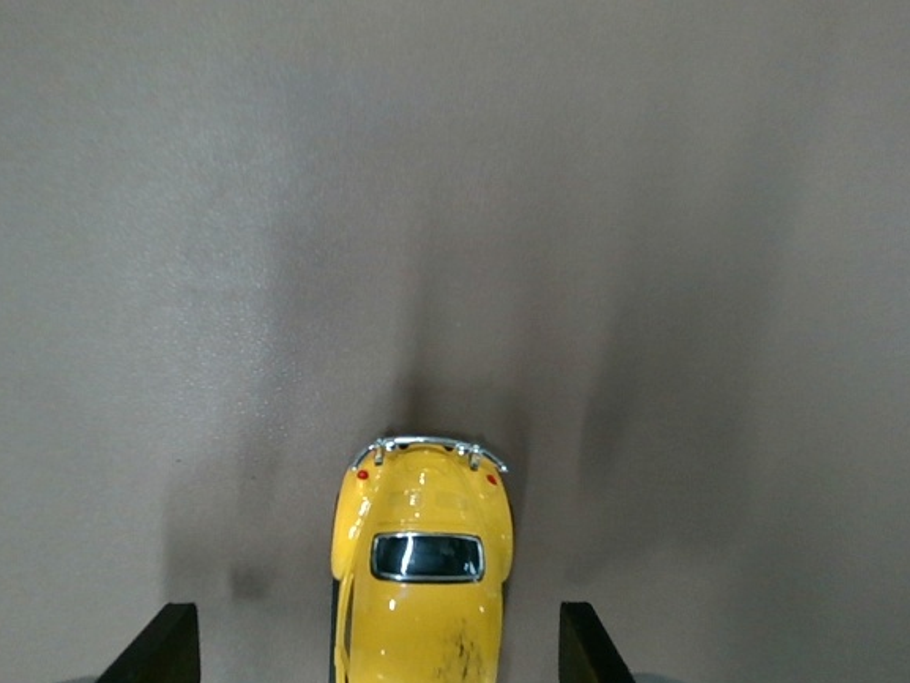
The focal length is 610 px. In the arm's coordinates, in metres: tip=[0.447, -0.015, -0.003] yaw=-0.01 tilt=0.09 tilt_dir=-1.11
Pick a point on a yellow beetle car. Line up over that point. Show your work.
Yellow beetle car: at (420, 606)
Where the gripper would land: (381, 614)
Offset right in the image ≈ 0.009 m
Offset up in the image ≈ 0.022 m
Image right, in the arm's axes = (cos(yaw), sin(yaw)) = (cos(-0.01), sin(-0.01)) = (1.000, -0.010)
Image up, in the arm's axes = (-sin(yaw), cos(yaw)) = (0.010, 1.000)
Move = offset right × image right + offset up × image up = 0.009 × (1.000, -0.010) + 0.022 × (0.010, 1.000) = (0.009, 0.022) m
Goal = tip + move = (0.447, -0.015) + (0.009, 0.022) = (0.456, 0.007) m
Length of the move = √(0.009² + 0.022²) = 0.024 m
Lined up to begin with (within 0.02 m)? 0.024 ≥ 0.02, so no
